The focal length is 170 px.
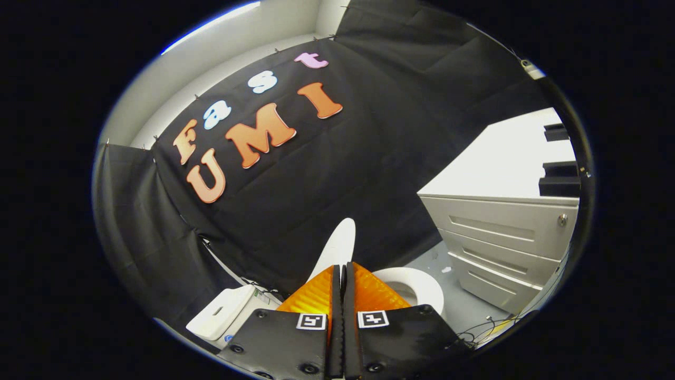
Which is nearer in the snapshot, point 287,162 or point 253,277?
point 287,162

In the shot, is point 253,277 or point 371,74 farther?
point 253,277

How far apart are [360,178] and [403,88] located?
30.57 inches

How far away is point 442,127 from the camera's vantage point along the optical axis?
917mm

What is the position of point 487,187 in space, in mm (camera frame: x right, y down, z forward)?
(266, -21, 236)

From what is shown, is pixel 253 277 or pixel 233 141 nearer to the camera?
pixel 233 141

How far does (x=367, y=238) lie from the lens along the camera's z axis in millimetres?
1084

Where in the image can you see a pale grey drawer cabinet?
(501, 232)

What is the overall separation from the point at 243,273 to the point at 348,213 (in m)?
1.071

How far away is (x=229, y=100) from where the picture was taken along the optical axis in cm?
83.6

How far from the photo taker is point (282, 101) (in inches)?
34.53

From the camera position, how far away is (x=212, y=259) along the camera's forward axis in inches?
38.52

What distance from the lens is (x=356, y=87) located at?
2.930ft

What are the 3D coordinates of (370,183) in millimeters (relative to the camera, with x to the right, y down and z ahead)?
(168, -91, 1004)

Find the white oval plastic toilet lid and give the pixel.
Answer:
(337, 247)

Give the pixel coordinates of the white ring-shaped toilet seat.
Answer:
[417,282]

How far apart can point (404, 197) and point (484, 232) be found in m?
0.777

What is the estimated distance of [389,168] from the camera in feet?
3.260

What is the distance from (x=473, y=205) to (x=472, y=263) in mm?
289

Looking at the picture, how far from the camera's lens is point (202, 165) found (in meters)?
0.896

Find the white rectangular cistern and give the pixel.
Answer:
(221,312)
